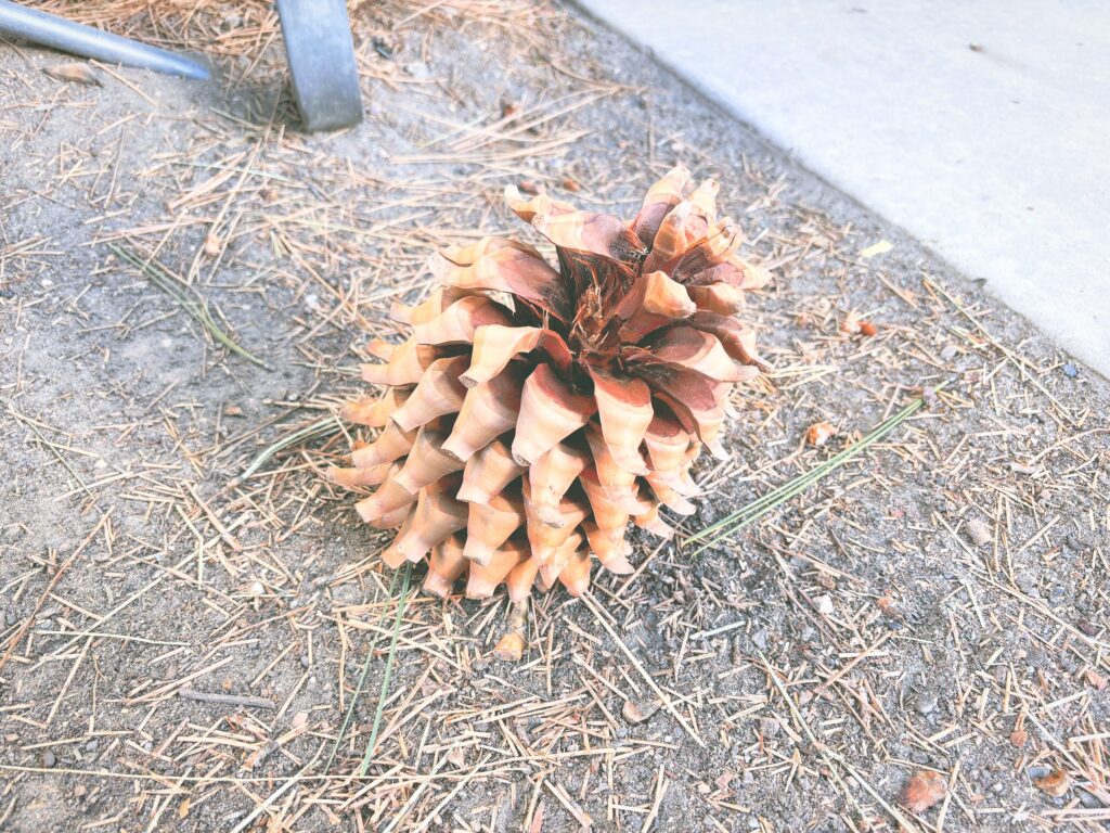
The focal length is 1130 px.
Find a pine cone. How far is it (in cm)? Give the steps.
Location: (556, 394)
Opposite edges: (389, 563), (723, 220)
Apparent size = sqrt((723 - 389)**2 + (563 - 220)**2) = 479 px
Physical size ~ 18.6 cm
Distance = focal length * physical size / apparent size = 1130 * 18.6 / 479 = 43.9 cm
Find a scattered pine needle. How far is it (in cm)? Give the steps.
Location: (798, 482)
Opposite edges: (694, 551), (942, 386)
Apparent size = sqrt((942 - 694)**2 + (551 - 386)**2) = 298 px
Physical size ~ 14.0 cm
Distance = focal length * physical size / apparent size = 1130 * 14.0 / 298 = 53.1 cm
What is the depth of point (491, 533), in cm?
44.9
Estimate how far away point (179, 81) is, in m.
0.701
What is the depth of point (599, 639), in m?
0.481
